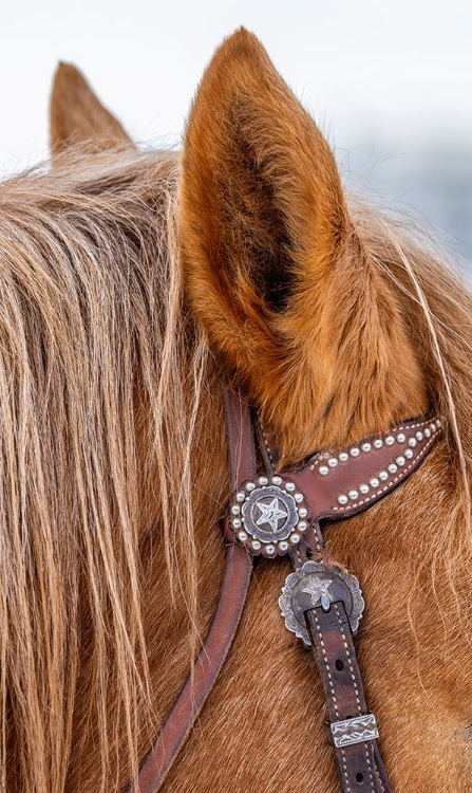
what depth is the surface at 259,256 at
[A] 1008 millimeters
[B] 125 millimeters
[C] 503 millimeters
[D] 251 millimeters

C

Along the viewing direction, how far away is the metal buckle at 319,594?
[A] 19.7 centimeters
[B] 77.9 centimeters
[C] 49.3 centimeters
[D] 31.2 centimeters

C

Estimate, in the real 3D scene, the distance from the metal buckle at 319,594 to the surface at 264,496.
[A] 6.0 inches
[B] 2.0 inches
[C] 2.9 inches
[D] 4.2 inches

B

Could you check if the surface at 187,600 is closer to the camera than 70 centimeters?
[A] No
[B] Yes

B

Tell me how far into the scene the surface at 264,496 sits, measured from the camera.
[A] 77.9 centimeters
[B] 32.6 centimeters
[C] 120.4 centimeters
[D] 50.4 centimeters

D

